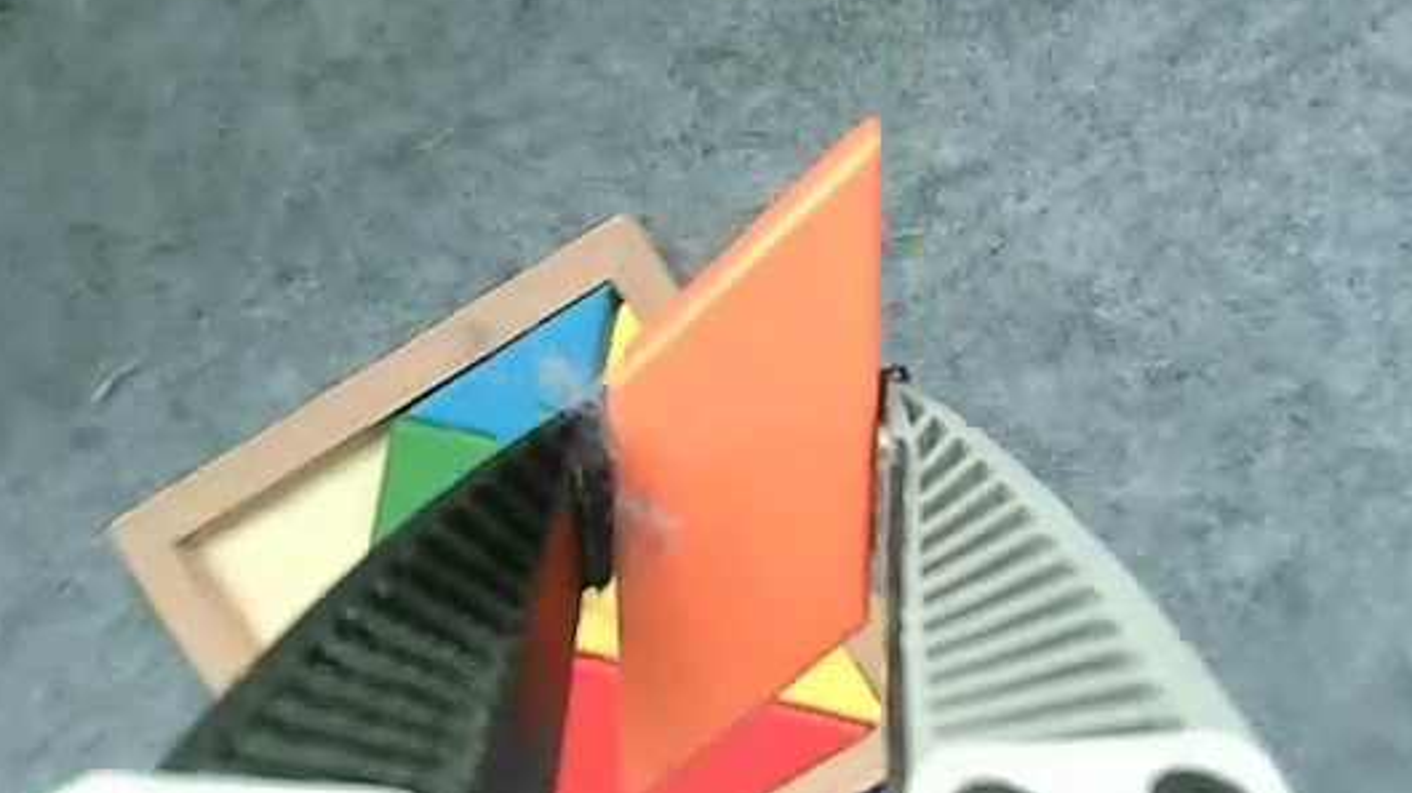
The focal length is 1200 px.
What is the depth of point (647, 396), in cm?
11.8
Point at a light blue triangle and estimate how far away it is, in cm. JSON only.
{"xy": [487, 409], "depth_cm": 23.0}
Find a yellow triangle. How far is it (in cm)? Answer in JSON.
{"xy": [831, 690], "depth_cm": 23.1}
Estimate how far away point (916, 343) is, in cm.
23.7
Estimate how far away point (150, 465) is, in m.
0.24
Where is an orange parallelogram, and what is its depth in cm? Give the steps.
Location: (743, 396)
Endpoints: (617, 459), (871, 459)
Span in pixels = 871 − 617 = 254 px
Real span ≈ 2.6 cm
Depth = focal length × real span ÷ span in pixels = 1200 × 2.6 ÷ 254 = 12.3 cm
